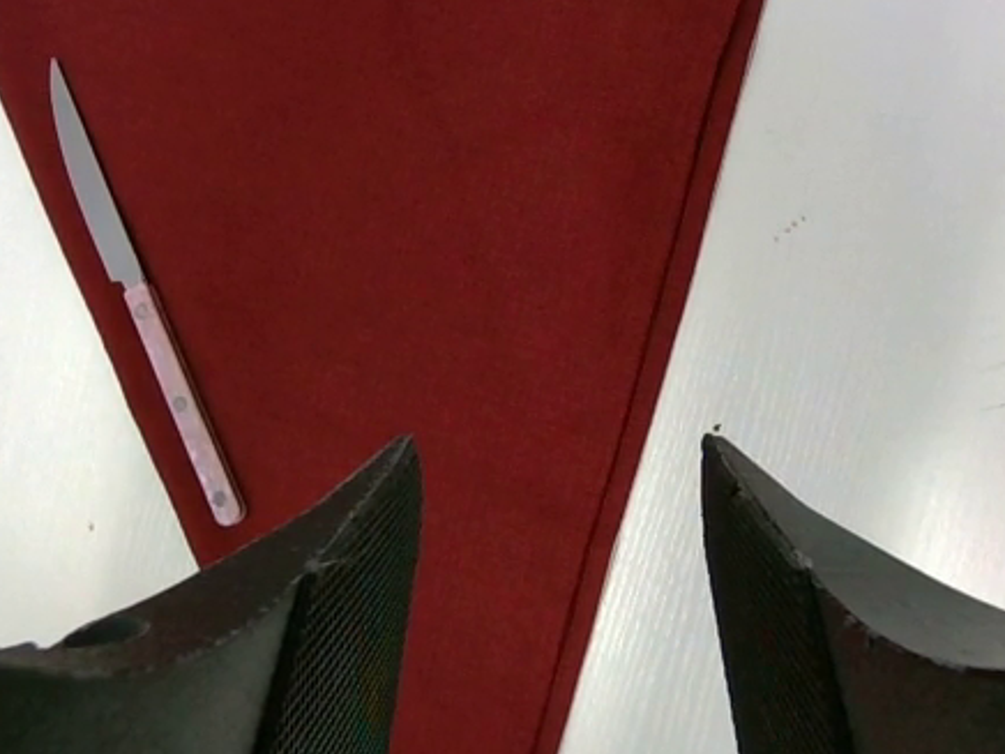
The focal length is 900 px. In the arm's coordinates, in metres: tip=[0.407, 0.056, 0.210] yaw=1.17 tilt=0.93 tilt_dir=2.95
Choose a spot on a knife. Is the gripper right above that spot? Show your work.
Knife: pixel (91, 187)
Where the gripper would land: (707, 389)
Error right in the picture ≈ -0.284 m
Error up in the picture ≈ 0.093 m
Picture right, in the arm's axes = (cos(yaw), sin(yaw)) = (cos(1.17), sin(1.17)) = (0.390, 0.921)
Picture up, in the arm's axes = (-sin(yaw), cos(yaw)) = (-0.921, 0.390)
Move = error right * picture right + error up * picture up = -0.284 * (0.390, 0.921) + 0.093 * (-0.921, 0.390) = (-0.196, -0.225) m
Target = tip + move = (0.407, 0.056) + (-0.196, -0.225) = (0.211, -0.169) m
Length of the move = sqrt((-0.196)^2 + (-0.225)^2) = 0.298 m
Lined up (within 0.02 m)? 0.298 >= 0.02, so no
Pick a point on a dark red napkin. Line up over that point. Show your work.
Dark red napkin: pixel (406, 79)
Where the gripper would land: (707, 389)
Error right in the picture ≈ -0.122 m
Error up in the picture ≈ 0.129 m
Picture right, in the arm's axes = (cos(yaw), sin(yaw)) = (cos(1.17), sin(1.17)) = (0.390, 0.921)
Picture up, in the arm's axes = (-sin(yaw), cos(yaw)) = (-0.921, 0.390)
Move = error right * picture right + error up * picture up = -0.122 * (0.390, 0.921) + 0.129 * (-0.921, 0.390) = (-0.166, -0.062) m
Target = tip + move = (0.407, 0.056) + (-0.166, -0.062) = (0.241, -0.006) m
Length of the move = sqrt((-0.166)^2 + (-0.062)^2) = 0.177 m
Already lined up (within 0.02 m)? 0.177 >= 0.02, so no
